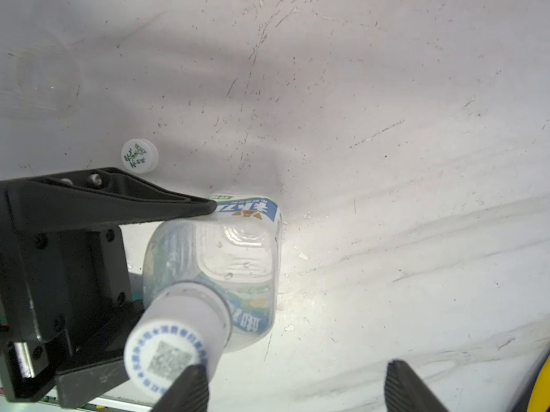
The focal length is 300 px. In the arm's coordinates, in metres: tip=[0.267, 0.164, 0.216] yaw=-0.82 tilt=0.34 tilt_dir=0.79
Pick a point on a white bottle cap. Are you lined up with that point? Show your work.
White bottle cap: pixel (181, 332)
Where the gripper would land: (299, 236)
Offset right in the picture ≈ -0.038 m
Offset up in the picture ≈ 0.012 m, ignoring height (the point only appears below the landing spot because of the viewpoint)
Picture right, in the arm's axes = (cos(yaw), sin(yaw)) = (cos(-0.82), sin(-0.82)) = (0.682, -0.731)
Picture up, in the arm's axes = (-sin(yaw), cos(yaw)) = (0.731, 0.682)
Move = offset right · picture right + offset up · picture up = -0.038 · (0.682, -0.731) + 0.012 · (0.731, 0.682) = (-0.017, 0.036) m
Target = tip + move = (0.267, 0.164) + (-0.017, 0.036) = (0.250, 0.200) m
Distance to move = √((-0.017)² + 0.036²) = 0.040 m
Lined up (within 0.02 m)? 0.040 ≥ 0.02, so no
